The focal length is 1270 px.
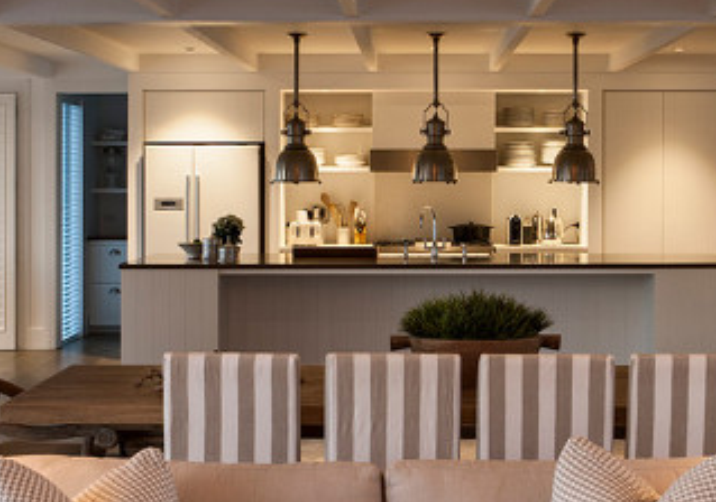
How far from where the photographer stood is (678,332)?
24.2 ft

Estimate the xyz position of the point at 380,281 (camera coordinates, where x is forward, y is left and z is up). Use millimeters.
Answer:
(7710, -138, -181)

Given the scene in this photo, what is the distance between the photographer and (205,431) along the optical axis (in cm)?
385

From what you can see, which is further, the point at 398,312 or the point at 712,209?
the point at 712,209

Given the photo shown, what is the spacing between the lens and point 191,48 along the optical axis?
982 cm

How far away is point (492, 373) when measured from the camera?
12.1 feet

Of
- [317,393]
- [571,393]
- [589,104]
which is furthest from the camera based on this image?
[589,104]

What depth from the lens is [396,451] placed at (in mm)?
3739

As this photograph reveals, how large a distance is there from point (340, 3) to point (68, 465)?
4.11m

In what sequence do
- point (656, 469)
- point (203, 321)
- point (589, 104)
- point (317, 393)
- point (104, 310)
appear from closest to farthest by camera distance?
1. point (656, 469)
2. point (317, 393)
3. point (203, 321)
4. point (589, 104)
5. point (104, 310)

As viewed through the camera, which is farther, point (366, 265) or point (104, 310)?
point (104, 310)

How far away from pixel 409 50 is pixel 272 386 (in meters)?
6.54

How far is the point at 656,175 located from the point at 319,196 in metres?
2.81

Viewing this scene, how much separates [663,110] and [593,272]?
3193 millimetres

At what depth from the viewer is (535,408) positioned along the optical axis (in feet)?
12.2

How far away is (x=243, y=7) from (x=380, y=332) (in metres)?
2.11

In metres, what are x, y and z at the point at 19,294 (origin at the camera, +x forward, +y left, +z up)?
(11.50, 2.96, -0.37)

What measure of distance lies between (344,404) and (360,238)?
694 centimetres

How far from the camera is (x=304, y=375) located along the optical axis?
15.8 ft

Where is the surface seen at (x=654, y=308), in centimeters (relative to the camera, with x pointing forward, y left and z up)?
(736, -173, -34)

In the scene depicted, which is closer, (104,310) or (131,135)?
(131,135)

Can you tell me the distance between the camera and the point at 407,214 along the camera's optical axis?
10.8 metres

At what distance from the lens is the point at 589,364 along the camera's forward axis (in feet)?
12.1
